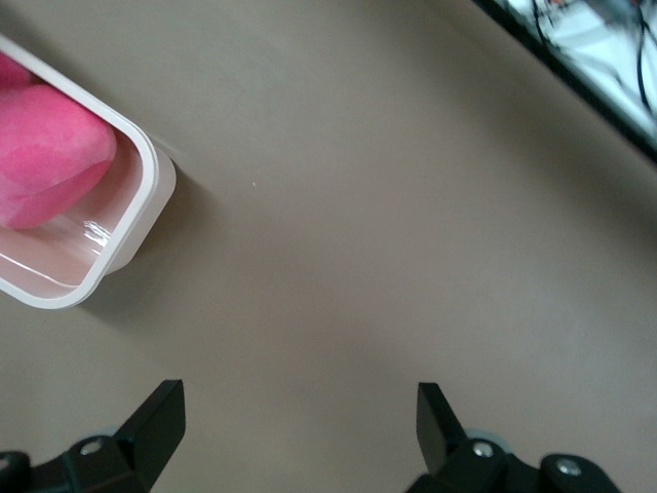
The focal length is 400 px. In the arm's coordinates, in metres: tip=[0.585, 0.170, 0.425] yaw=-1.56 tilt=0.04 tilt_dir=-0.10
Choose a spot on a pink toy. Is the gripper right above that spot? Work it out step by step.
Pink toy: pixel (58, 149)
Spot straight below the gripper: (319, 265)
Gap right in the picture ≈ -0.295 m
Gap up in the picture ≈ 0.152 m
Picture right, in the arm's axes = (cos(yaw), sin(yaw)) = (cos(-1.56), sin(-1.56)) = (0.011, -1.000)
Picture up, in the arm's axes = (-sin(yaw), cos(yaw)) = (1.000, 0.011)
Move = gap right · picture right + gap up · picture up = -0.295 · (0.011, -1.000) + 0.152 · (1.000, 0.011) = (0.149, 0.297) m
Goal = tip + move = (0.585, 0.170) + (0.149, 0.297) = (0.734, 0.467) m
Distance to move = √(0.149² + 0.297²) = 0.332 m
Lined up (within 0.02 m)? 0.332 ≥ 0.02, so no
